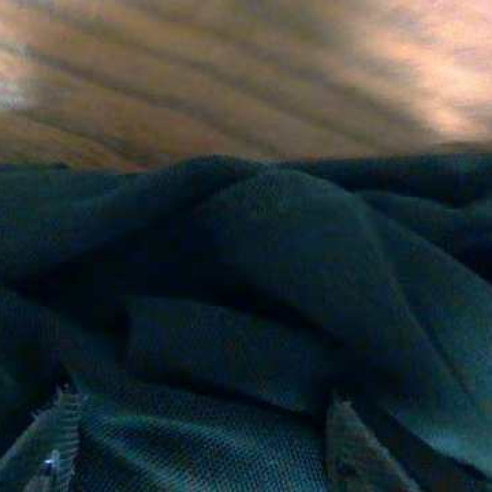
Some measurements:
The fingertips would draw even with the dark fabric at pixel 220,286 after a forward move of 1.0 in.
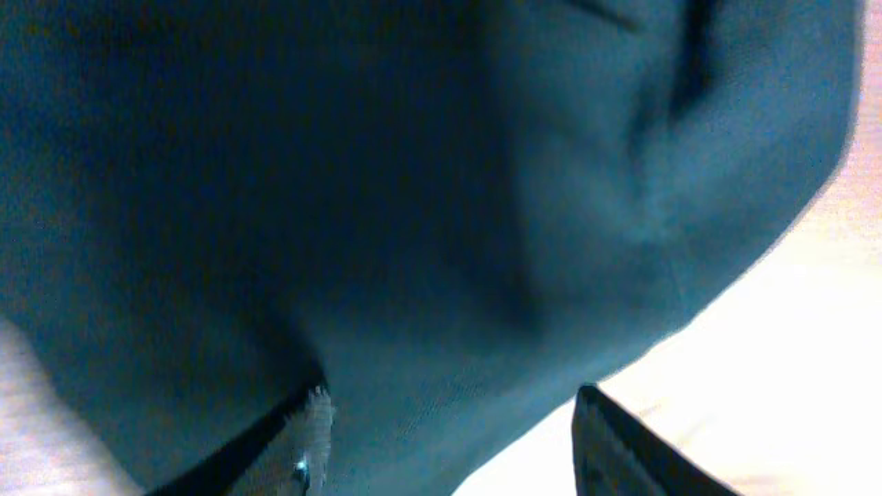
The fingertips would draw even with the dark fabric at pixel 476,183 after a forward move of 2.8 in.
